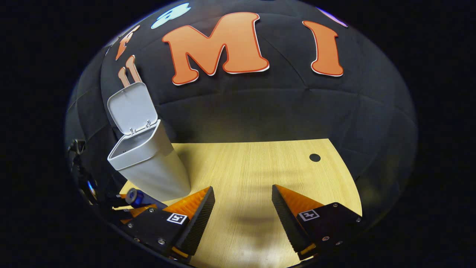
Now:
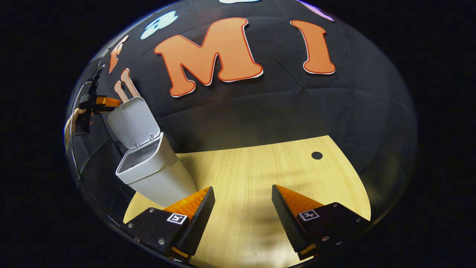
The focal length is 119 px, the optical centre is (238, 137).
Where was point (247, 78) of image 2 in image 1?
[252, 72]
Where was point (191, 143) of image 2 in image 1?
[188, 133]
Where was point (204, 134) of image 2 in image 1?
[202, 126]
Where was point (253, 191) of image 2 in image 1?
[246, 188]
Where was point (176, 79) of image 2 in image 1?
[180, 68]
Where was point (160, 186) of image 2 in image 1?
[151, 174]
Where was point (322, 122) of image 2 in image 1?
[323, 124]
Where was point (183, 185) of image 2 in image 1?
[175, 175]
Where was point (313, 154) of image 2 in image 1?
[311, 156]
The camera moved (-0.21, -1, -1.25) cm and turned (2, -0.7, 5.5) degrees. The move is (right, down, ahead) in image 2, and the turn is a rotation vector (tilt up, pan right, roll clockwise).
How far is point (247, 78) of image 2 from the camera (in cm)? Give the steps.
Same point in image 1: (252, 72)
Lens distortion: too large to triangulate
Depth by eye ≈ 35.2 cm
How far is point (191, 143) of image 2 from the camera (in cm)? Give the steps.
Same point in image 1: (188, 133)
Lens distortion: small
With the camera's turn undone = (188, 133) rotated by (-2, 0.7, -5.5) degrees = (190, 142)
Parallax in x = 190 - 191 = -1 px, too small to triangulate
Depth by eye ≈ 59.3 cm
